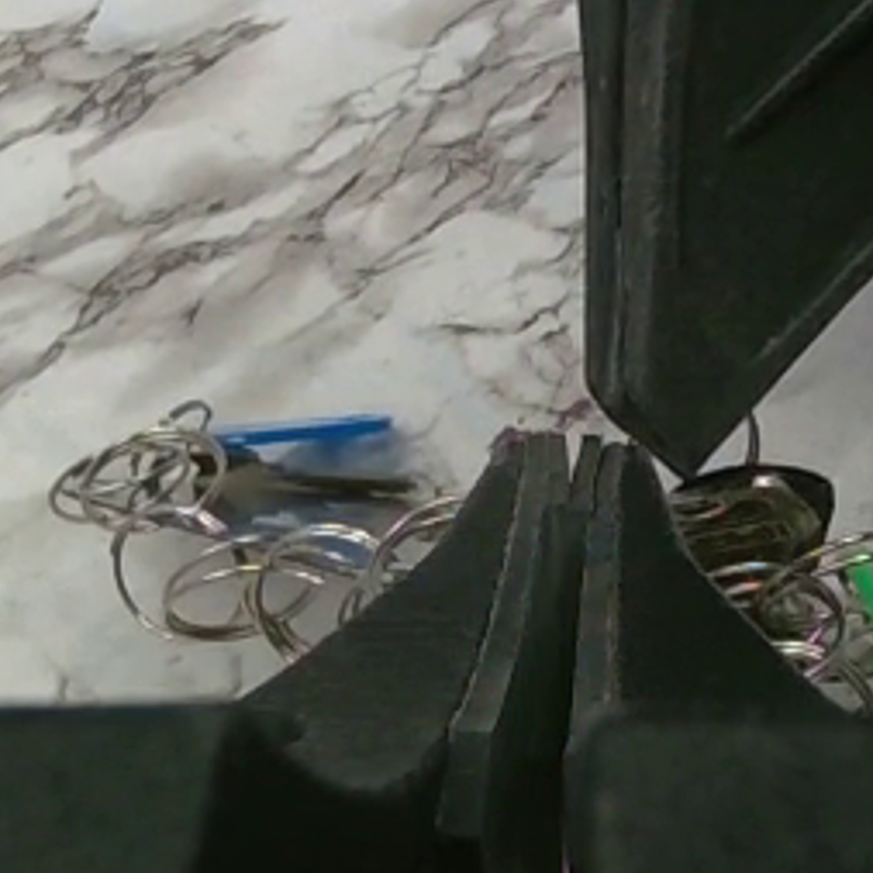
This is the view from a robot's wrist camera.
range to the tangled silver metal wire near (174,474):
276 mm
